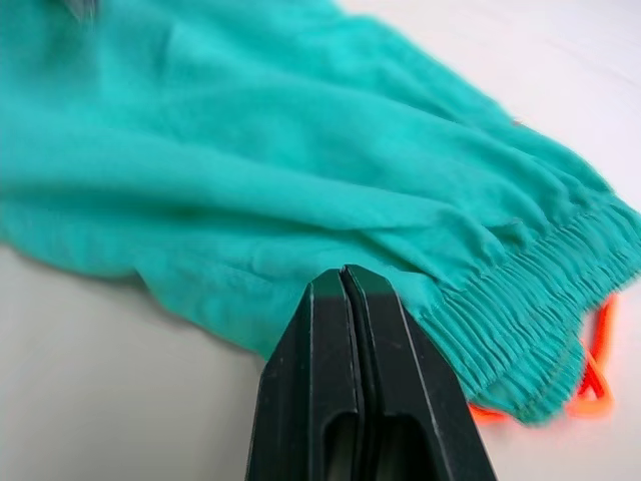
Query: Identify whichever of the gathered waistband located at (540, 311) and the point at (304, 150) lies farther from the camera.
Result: point at (304, 150)
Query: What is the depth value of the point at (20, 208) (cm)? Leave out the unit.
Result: 13.7
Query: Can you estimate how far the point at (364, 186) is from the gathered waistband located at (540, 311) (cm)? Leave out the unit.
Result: 6.9
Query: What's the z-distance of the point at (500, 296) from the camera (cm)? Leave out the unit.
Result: 11.6
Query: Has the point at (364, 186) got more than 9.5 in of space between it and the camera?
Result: no
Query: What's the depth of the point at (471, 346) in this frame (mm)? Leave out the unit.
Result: 105
